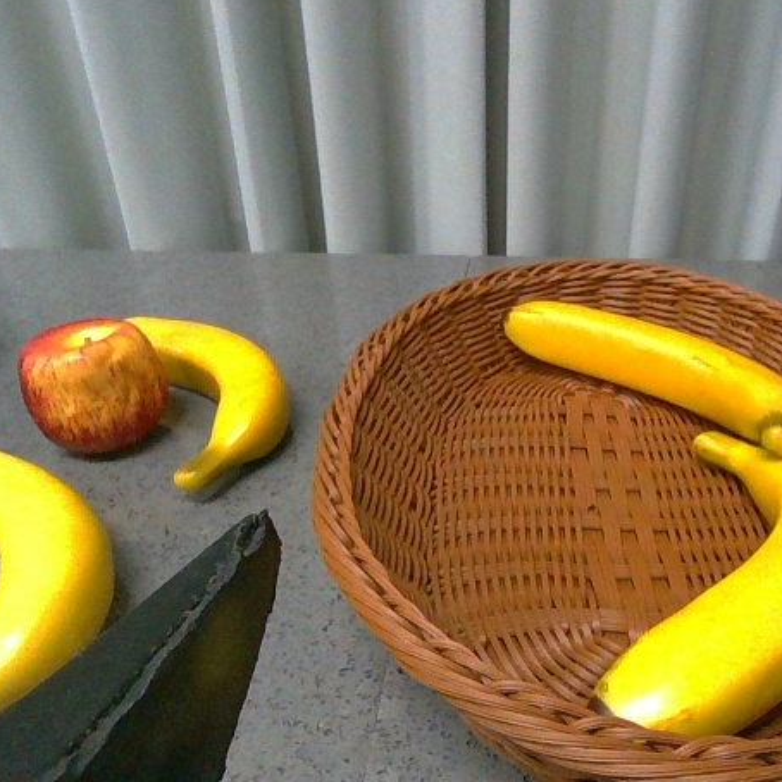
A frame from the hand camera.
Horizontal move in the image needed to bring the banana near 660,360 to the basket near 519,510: left.
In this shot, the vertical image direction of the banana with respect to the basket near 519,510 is up.
